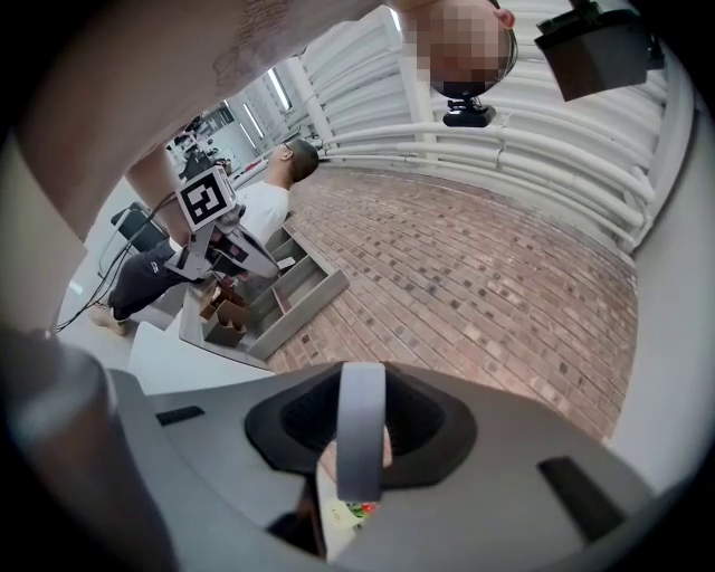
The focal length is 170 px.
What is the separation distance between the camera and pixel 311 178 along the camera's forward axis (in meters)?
2.46

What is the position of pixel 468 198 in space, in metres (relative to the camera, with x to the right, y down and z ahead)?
(0.763, -0.605, 1.023)

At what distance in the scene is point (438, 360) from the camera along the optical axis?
22.15 inches

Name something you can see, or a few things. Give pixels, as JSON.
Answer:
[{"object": "remote control", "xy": [360, 441]}]

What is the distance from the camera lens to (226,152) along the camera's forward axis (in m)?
4.78

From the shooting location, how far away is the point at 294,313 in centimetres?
75.7

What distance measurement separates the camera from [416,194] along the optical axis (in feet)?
4.01

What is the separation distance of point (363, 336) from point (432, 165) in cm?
152.1

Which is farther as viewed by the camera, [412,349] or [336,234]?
[336,234]

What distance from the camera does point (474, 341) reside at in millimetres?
554

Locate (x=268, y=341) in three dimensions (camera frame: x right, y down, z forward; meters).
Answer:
(-0.454, 0.286, 0.735)

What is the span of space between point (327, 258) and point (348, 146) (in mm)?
1819

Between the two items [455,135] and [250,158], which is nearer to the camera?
[455,135]

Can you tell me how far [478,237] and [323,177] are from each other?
2324 mm

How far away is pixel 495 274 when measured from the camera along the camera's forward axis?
666 mm

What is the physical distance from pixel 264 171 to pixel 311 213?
0.61 metres

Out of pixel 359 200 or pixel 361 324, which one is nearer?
pixel 361 324

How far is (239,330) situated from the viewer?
2.093 feet
